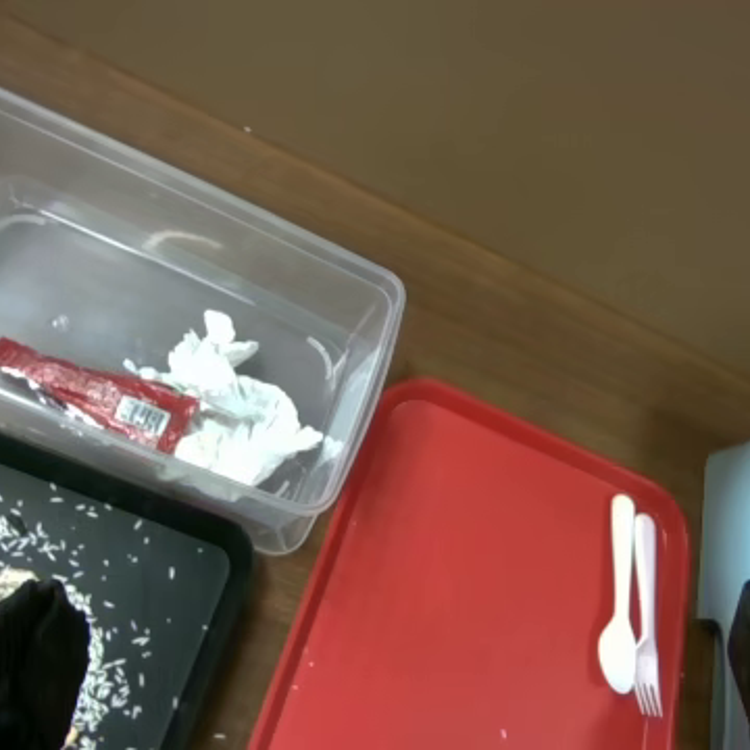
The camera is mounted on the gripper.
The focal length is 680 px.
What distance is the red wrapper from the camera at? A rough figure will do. 44 centimeters, roughly.
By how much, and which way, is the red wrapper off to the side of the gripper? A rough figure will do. Looks like 18 centimeters left.
